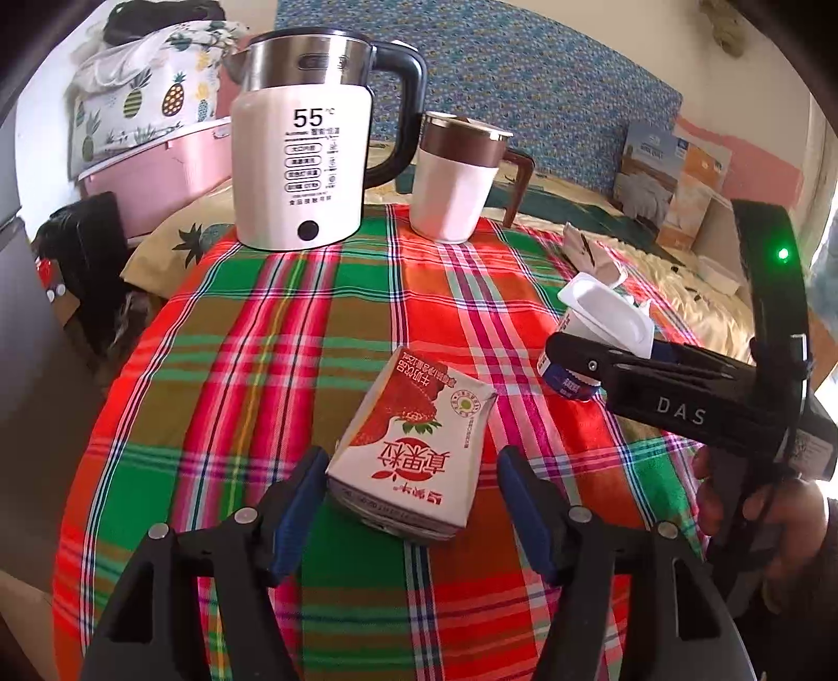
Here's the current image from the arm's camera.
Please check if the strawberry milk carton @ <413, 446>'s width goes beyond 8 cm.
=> Nope
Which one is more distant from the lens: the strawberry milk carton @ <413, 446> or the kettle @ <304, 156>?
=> The kettle
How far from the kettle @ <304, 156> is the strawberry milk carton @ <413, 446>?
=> 24.7 cm
